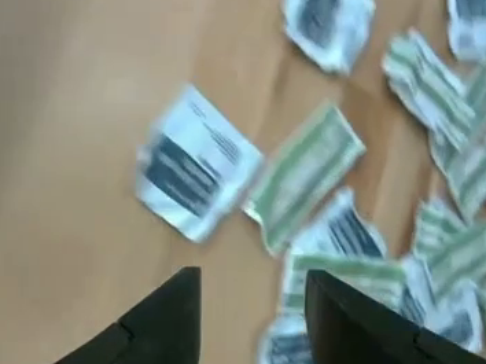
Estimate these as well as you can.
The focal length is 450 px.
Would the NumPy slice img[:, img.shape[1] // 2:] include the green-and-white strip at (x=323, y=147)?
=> Yes.
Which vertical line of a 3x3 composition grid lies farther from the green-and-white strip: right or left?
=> Left.
